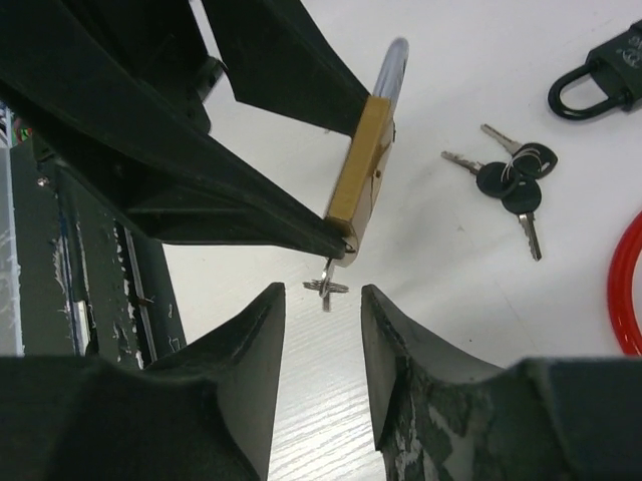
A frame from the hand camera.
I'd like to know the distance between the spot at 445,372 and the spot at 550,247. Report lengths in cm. They're about 24.3 cm apart.
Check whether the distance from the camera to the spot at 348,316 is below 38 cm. yes
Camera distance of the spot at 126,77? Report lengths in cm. Close to 9.9 cm.
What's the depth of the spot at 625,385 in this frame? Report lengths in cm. Somewhere near 3.3 cm.
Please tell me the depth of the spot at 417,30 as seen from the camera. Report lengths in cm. It's 35.7 cm away.
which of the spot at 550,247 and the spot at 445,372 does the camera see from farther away The spot at 550,247 is more distant.
